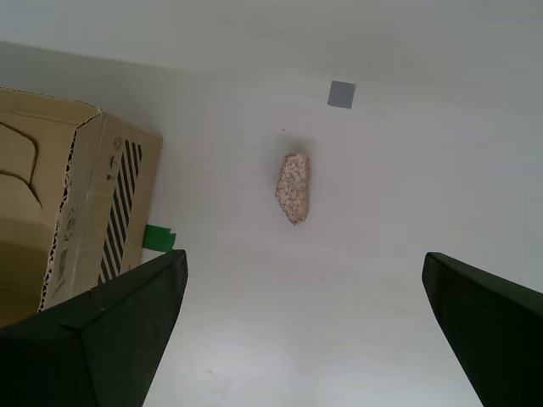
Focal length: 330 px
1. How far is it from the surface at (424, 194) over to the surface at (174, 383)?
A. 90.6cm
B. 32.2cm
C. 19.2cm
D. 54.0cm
B.
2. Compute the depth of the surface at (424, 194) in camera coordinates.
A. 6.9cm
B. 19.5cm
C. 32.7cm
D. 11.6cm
C.
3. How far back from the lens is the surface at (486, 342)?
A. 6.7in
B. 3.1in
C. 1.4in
B.
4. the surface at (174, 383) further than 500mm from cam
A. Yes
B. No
B.
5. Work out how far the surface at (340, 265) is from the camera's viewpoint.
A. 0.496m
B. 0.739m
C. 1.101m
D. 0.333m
D.
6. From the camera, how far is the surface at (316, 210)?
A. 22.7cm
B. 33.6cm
B.
